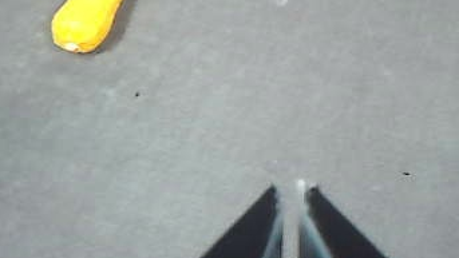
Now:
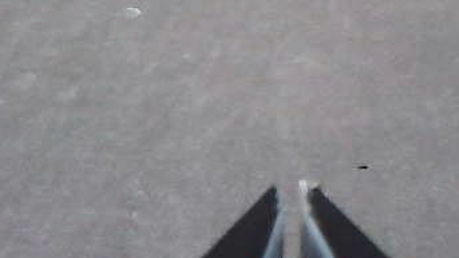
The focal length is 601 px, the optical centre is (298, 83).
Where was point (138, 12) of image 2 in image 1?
[285, 1]
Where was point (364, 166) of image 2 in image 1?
[407, 173]
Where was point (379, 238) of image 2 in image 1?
[402, 224]
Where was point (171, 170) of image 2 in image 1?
[295, 149]
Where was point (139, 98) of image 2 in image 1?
[281, 86]
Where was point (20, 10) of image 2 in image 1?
out of view
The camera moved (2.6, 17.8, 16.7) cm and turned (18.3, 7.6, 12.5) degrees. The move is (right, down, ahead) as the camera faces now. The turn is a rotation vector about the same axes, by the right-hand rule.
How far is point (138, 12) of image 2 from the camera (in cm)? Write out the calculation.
Match in image 1: (285, 1)
Lens distortion: small
With the camera's turn undone = (285, 1) rotated by (-18.3, -7.6, -12.5) degrees = (207, 208)
Parallax in y = 208 - 12 = 196 px
Pixels from centre = 208 - 83 = 125 px
Depth = (focal length · move down - pixels from centre · move ahead) / parallax = (601 · 17.8 - 125 · 16.7) / 196 = (10697.8 - 2087.5) / 196 = 8610.3 / 196 = 43.9 cm
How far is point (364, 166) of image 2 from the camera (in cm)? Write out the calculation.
Match in image 1: (407, 173)
Lens distortion: small
With the camera's turn undone = (407, 173) rotated by (-18.3, -7.6, -12.5) degrees = (373, 361)
Parallax in y = 361 - 166 = 195 px
Pixels from centre = 361 - 83 = 278 px
Depth = (focal length · move down - pixels from centre · move ahead) / parallax = (601 · 17.8 - 278 · 16.7) / 195 = (10697.8 - 4642.6) / 195 = 6055.2 / 195 = 31.1 cm
